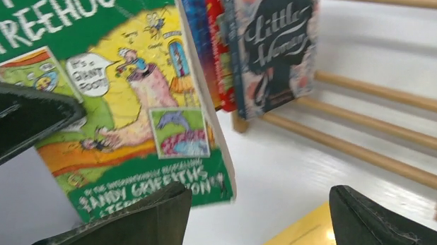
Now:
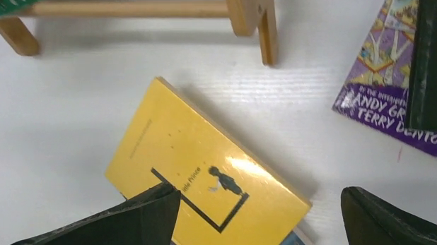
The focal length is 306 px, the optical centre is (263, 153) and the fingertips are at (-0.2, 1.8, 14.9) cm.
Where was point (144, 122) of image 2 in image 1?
[313, 224]
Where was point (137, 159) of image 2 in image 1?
out of view
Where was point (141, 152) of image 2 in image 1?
[301, 244]
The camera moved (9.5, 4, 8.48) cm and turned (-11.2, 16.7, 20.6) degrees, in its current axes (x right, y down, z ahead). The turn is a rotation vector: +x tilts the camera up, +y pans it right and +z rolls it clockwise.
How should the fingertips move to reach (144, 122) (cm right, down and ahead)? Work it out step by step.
Match in image 1: (313, 224)
Lens distortion: small
Corrected for the turn = (313, 224) rotated by (11.2, -16.7, -20.6) degrees = (235, 158)
Parallax in x = 235 - 144 = 91 px
Pixels from centre = 235 - 263 = -28 px
Depth = (focal length · move right - pixels from centre · move ahead) / parallax = (306 · 9.5 - (-28) · 8.48) / 91 = (2907 - (-237.44)) / 91 = 3144.44 / 91 = 34.6 cm
Right of the camera = (x - centre x) · depth / focal length = (144 - 263) · 34.6 / 306 = -13.5 cm
Down from the camera = (y - centre y) · depth / focal length = (122 - 153) · 34.6 / 306 = -3.5 cm
From the fingertips = (right, down, depth) - fingertips = (-13.5, -3.5, 34.6) - (-0.2, 1.8, 14.9) = (-13.3, -5.3, 19.7) cm
Is that point where the fingertips would close? no
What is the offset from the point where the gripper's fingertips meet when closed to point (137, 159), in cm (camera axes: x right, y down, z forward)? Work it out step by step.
Match in image 1: out of view, so can't triangulate
Depth ≈ 35.4 cm
Right of the camera = (x - centre x) · depth / focal length = (137 - 263) · 35.4 / 306 = -14.6 cm
Down from the camera = (y - centre y) · depth / focal length = (159 - 153) · 35.4 / 306 = 0.7 cm
From the fingertips = (right, down, depth) - fingertips = (-14.6, 0.7, 35.4) - (-0.2, 1.8, 14.9) = (-14.4, -1.1, 20.5) cm
Is that point where the fingertips would close? no
